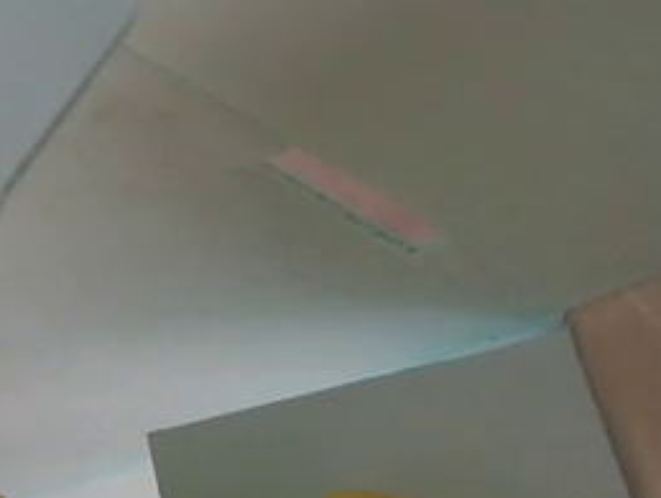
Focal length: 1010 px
> Tell me the distance from the camera to the point at (511, 415). Tell me briefly.
About 4.3 inches from the camera.
> How far is the point at (616, 361) from me, looking through this camera? Tell me briefly.
4.3 inches from the camera.
> How far does the camera sit from the point at (366, 471)? Tell me briefly.
Somewhere near 4.3 inches.
